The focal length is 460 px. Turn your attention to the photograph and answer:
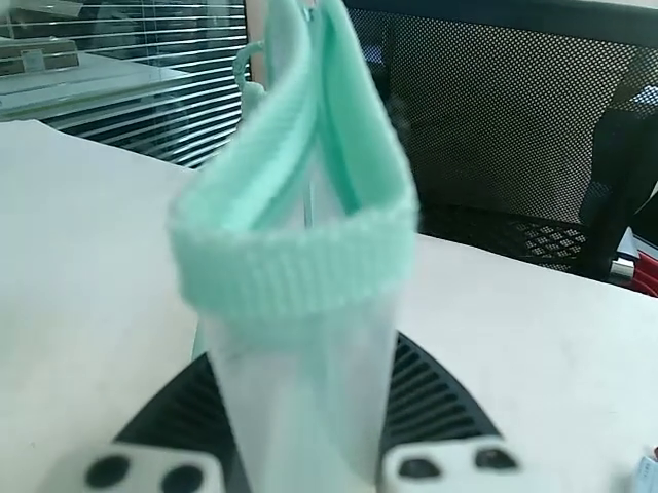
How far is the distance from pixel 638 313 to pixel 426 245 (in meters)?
0.170

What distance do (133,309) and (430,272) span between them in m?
0.218

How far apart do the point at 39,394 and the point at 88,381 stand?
0.92 inches

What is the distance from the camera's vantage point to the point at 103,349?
0.271m

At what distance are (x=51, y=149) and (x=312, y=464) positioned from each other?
1.606 ft

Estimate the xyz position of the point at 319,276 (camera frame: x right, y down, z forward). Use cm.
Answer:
(-0.3, 0.4, 6.9)

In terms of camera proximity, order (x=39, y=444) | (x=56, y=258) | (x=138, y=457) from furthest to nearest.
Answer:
(x=56, y=258), (x=39, y=444), (x=138, y=457)

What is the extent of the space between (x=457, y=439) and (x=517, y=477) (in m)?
0.012

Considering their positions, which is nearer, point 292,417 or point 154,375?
point 292,417

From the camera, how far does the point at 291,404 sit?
7.9 cm

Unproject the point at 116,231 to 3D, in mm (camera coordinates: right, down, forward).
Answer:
(-173, -12, 364)

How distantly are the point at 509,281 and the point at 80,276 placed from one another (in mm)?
318

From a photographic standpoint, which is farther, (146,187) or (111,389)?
(146,187)

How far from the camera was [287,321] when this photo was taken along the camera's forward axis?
0.071m

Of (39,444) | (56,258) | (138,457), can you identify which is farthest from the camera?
(56,258)

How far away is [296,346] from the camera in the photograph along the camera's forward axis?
7.4 cm

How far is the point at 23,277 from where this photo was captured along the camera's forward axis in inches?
12.21

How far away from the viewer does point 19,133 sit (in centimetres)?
48.6

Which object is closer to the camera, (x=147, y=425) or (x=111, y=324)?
(x=147, y=425)

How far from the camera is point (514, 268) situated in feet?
1.273

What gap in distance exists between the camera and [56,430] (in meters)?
0.228

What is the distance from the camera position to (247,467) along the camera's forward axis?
0.086m

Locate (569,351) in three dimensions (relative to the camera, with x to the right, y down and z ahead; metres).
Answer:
(0.157, 0.072, 0.318)
